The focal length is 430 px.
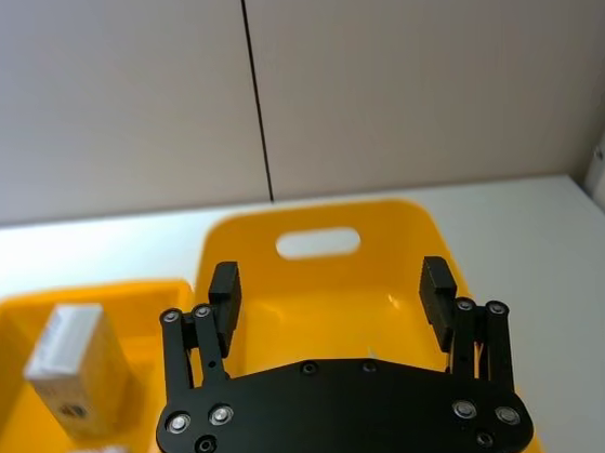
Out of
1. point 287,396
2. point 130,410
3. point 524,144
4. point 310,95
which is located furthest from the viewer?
point 524,144

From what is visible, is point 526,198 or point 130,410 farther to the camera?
point 526,198

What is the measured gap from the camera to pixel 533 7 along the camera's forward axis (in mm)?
411

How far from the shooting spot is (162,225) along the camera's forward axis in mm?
553

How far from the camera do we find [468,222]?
50.5 cm

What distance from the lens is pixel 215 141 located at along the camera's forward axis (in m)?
0.496

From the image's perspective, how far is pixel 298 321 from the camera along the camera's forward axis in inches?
16.75

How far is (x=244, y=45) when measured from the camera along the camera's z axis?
0.426 m

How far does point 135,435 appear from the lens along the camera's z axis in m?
0.344

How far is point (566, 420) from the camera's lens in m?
0.322

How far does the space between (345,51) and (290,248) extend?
0.228 meters

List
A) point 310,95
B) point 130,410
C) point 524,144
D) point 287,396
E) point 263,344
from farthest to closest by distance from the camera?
point 524,144 → point 310,95 → point 263,344 → point 130,410 → point 287,396

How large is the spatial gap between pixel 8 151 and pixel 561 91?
63.6cm

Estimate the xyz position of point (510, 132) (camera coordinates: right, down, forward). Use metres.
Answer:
(0.251, -0.114, 0.504)

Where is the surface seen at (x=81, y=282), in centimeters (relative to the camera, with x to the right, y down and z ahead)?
(-25.0, 6.4, 48.6)

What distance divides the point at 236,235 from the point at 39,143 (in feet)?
0.943

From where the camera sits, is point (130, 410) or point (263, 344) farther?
point (263, 344)

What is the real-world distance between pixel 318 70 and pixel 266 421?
15.89 inches

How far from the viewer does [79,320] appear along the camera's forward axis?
1.026ft

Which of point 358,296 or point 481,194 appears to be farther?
point 481,194

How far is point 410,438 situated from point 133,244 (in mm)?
490

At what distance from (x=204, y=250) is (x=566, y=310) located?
0.342 m

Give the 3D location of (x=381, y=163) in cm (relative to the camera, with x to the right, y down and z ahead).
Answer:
(9.8, -7.8, 52.7)
